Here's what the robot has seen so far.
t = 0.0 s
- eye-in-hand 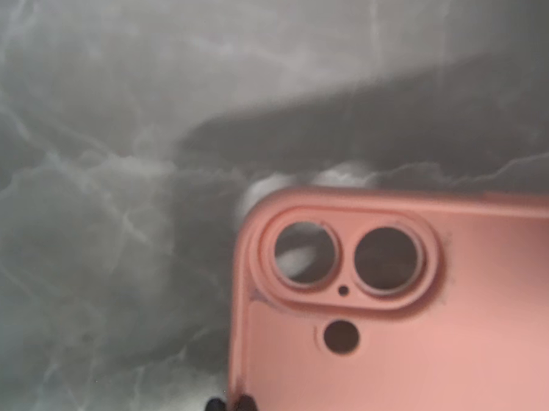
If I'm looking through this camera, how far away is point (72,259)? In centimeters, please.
10.0 centimetres
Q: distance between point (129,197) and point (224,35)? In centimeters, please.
4.4 centimetres
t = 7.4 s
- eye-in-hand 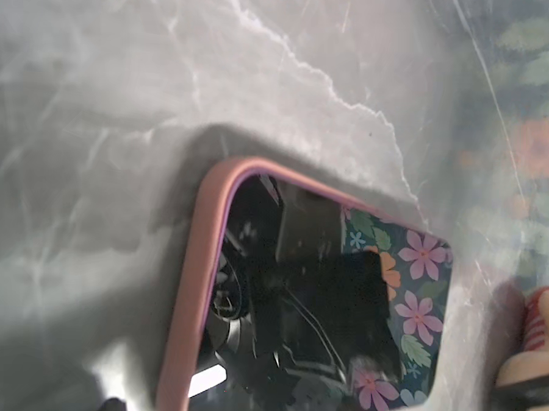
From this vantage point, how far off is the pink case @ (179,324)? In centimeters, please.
10.7 centimetres
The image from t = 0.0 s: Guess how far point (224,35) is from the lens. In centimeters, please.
9.5 centimetres
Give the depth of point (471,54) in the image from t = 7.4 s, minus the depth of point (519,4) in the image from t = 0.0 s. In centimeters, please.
15.1 centimetres
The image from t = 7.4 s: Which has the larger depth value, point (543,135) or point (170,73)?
Point (543,135)
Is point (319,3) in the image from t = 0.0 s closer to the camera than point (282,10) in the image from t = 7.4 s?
Yep
